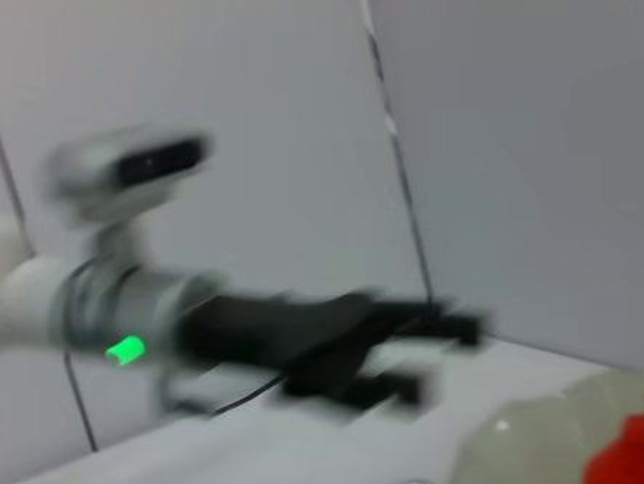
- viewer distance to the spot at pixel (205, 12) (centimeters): 92.5
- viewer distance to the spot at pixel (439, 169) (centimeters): 94.2
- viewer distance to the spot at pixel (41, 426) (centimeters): 89.3
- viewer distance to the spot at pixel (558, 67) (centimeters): 73.1
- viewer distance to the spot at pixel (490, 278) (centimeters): 91.4
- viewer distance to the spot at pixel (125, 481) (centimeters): 79.2
